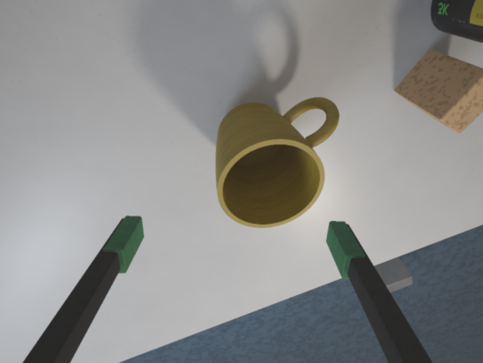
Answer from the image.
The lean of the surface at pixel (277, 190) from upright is 5°.
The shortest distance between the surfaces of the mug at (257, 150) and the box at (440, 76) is 8.4 cm.
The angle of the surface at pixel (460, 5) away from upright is 0°.
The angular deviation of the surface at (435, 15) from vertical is 0°.
